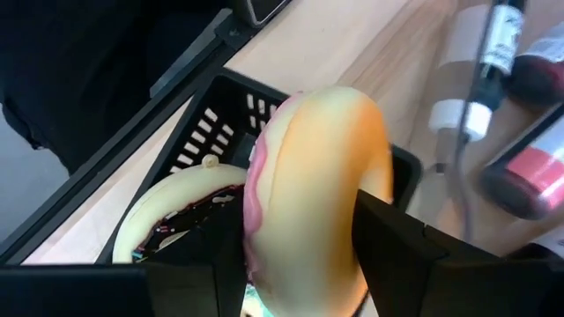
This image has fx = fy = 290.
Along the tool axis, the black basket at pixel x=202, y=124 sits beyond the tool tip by sixty-five millimetres.
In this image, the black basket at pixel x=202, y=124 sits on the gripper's left.
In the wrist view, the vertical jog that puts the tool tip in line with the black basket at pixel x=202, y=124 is sixteen millimetres up.
